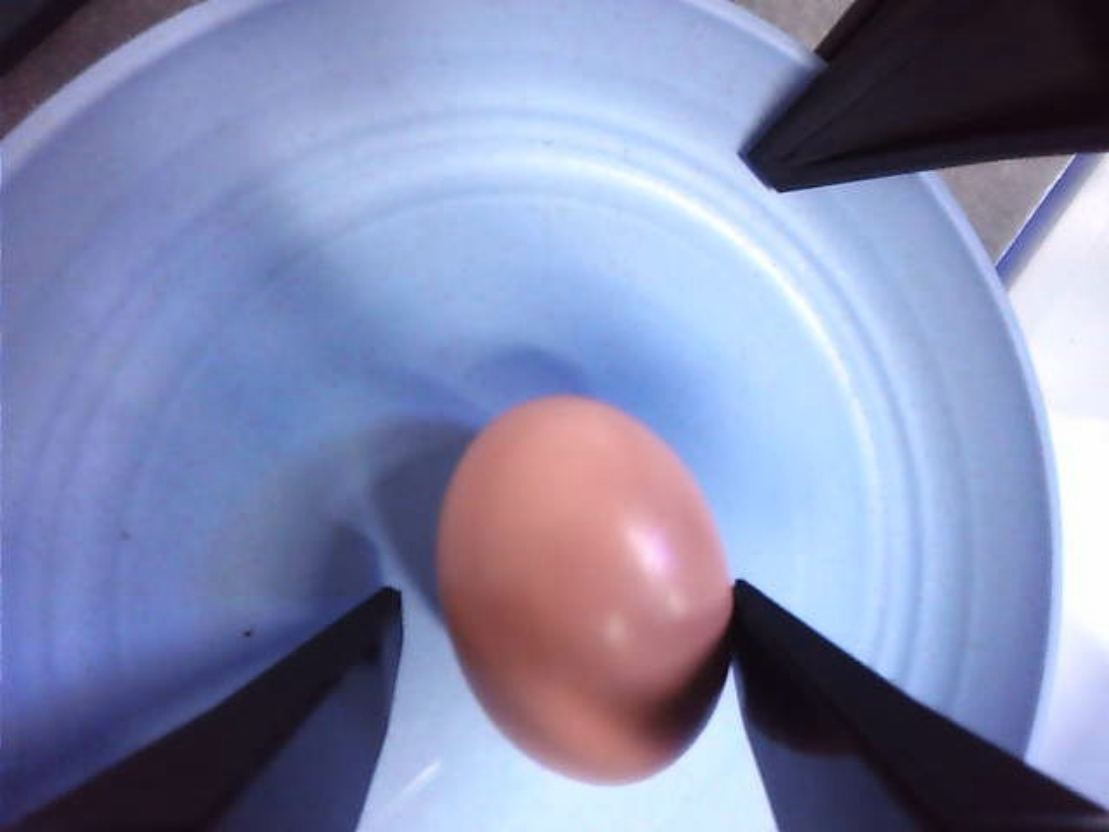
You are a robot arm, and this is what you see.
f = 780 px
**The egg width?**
4.2 centimeters

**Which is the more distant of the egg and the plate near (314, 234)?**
the plate

